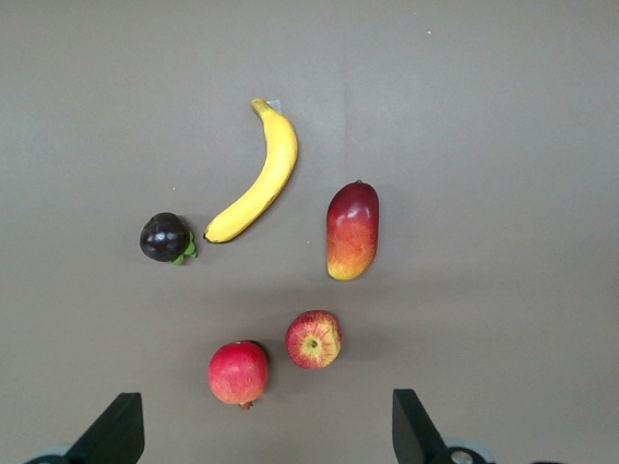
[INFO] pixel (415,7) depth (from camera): 20.3 inches
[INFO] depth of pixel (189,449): 23.3 inches
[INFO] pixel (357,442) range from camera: 22.7 inches
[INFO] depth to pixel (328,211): 20.3 inches
